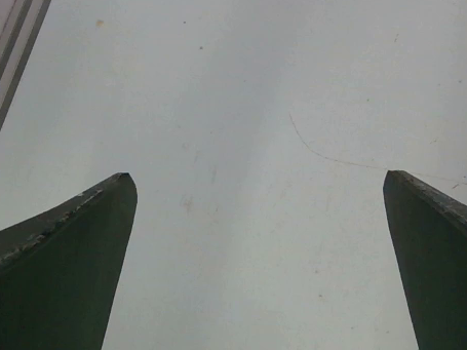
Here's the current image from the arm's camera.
Question: Guess how far the metal frame rail near (9, 77) is from the lens. I need it in centimetres. Just the number.
Answer: 39.9

Question: My fingers vs the metal frame rail near (9, 77): how far apart, left to right? I need it in centimetres.
Answer: 22.8 left

